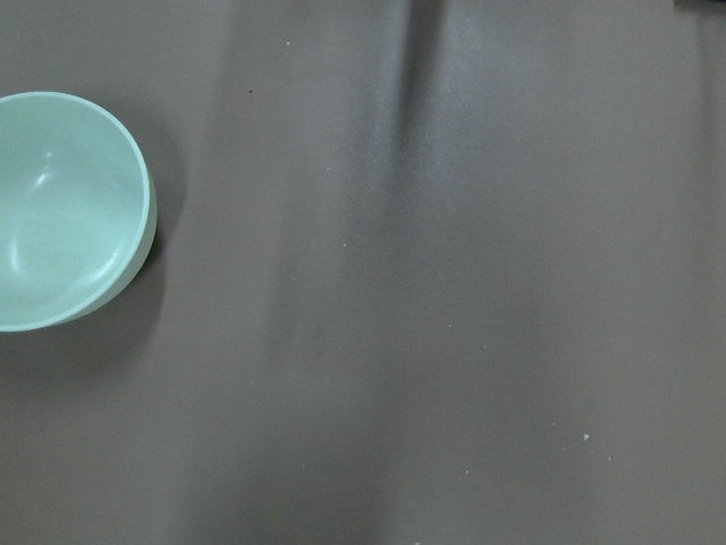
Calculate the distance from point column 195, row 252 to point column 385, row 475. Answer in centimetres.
17.9 centimetres.
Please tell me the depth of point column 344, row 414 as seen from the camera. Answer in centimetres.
31.1 centimetres.
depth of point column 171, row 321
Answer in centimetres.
32.4 centimetres.
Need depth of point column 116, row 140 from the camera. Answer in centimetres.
30.2 centimetres.
